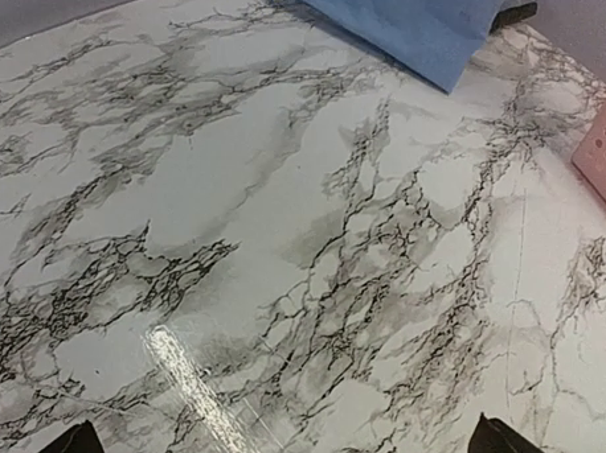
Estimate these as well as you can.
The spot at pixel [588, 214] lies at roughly 34 centimetres from the camera.
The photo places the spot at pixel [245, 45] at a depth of 39 centimetres.
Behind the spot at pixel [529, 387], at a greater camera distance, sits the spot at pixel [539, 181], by 11 centimetres.
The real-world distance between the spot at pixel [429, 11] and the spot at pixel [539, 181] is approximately 18 centimetres.
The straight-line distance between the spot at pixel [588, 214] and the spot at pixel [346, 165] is 22 centimetres.
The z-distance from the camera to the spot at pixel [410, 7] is 37 centimetres.
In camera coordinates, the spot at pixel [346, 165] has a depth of 32 centimetres.
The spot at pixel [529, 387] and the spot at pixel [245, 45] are 36 centimetres apart.
